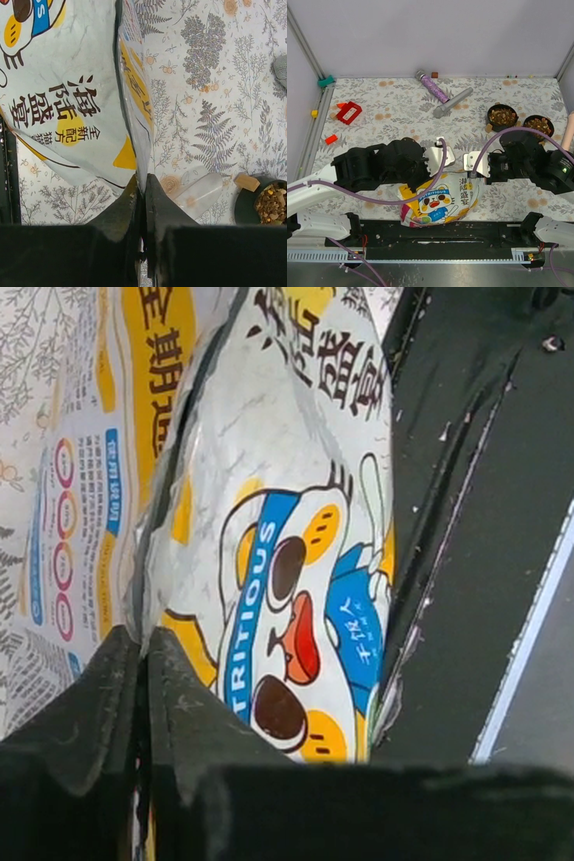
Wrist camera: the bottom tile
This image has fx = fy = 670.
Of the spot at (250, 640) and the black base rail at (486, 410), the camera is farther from the black base rail at (486, 410).
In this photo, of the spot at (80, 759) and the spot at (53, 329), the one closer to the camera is the spot at (80, 759).
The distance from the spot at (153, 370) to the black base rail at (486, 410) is 28.6 cm.
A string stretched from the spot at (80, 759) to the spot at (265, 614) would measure 14.3 cm.
